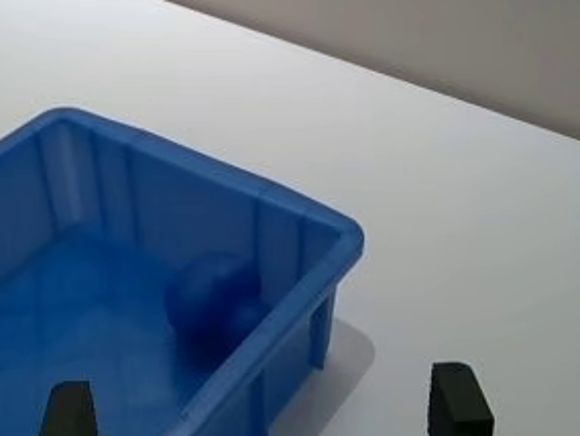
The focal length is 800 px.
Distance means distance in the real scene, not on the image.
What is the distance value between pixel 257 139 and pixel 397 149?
0.09 metres

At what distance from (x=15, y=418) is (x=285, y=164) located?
22.4cm

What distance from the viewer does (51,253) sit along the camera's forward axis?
415mm

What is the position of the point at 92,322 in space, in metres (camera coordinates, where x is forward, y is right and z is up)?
(0.380, -0.095, -0.050)

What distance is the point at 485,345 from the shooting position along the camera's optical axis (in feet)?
1.26

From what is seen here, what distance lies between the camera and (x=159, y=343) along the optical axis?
1.226ft

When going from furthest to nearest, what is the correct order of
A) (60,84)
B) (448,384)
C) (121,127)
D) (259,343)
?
(60,84) → (121,127) → (259,343) → (448,384)

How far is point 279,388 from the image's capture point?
333mm

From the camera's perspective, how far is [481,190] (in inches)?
18.68

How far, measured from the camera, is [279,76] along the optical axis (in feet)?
1.85

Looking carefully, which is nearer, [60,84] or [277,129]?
[277,129]

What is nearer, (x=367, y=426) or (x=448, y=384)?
(x=448, y=384)

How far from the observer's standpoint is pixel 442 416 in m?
0.17

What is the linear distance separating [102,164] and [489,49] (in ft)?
0.90

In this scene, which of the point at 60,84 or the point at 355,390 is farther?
the point at 60,84

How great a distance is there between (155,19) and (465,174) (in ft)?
0.94

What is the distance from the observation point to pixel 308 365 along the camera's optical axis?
358mm

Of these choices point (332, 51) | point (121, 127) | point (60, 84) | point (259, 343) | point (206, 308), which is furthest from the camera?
point (332, 51)

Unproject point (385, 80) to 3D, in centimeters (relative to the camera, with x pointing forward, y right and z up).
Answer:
(56.5, 6.6, 9.7)

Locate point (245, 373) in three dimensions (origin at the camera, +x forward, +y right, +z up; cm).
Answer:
(27.7, -1.6, -5.4)

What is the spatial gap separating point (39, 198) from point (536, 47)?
1.046 feet

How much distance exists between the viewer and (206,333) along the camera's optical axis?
0.35m

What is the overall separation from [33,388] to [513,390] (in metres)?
0.21
